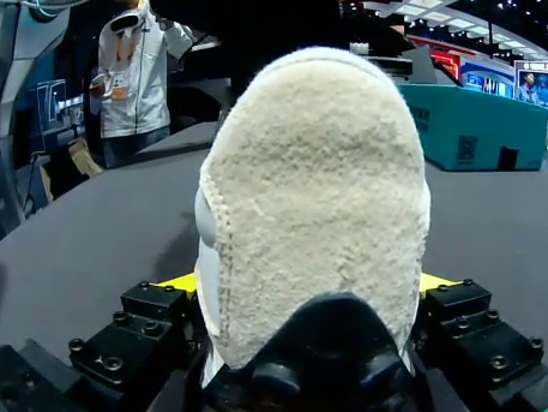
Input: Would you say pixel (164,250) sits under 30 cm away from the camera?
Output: Yes
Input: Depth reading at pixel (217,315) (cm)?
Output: 6.7 cm
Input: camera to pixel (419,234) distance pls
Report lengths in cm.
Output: 6.0 cm
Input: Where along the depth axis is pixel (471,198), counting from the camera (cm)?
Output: 24.8 cm
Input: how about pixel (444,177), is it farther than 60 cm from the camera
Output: No
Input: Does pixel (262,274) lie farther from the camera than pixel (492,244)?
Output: No
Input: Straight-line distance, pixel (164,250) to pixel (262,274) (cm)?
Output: 16.5 cm
